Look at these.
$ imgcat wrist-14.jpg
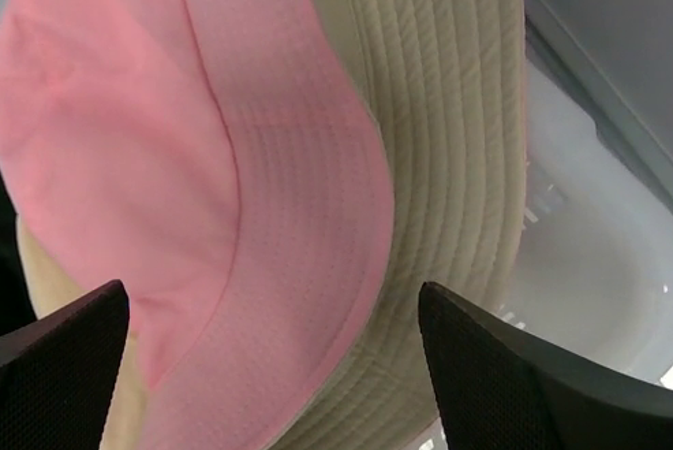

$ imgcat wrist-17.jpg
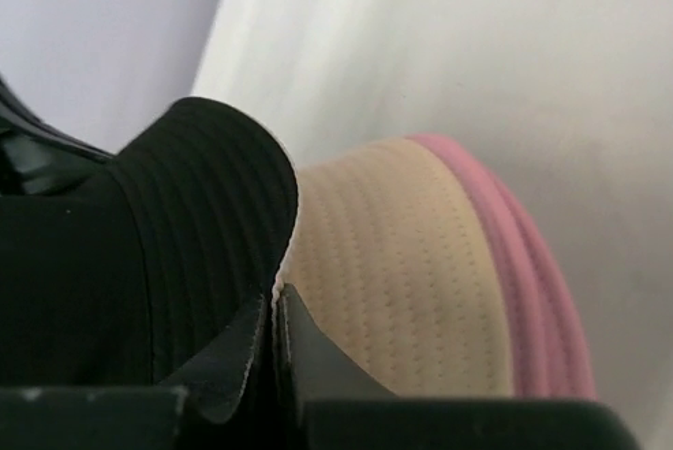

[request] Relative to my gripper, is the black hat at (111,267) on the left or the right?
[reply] left
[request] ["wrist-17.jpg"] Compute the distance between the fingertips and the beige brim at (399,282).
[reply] 62 mm
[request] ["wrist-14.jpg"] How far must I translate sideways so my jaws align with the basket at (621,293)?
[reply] right 121 mm
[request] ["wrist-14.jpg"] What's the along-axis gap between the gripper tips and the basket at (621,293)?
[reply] 16 mm
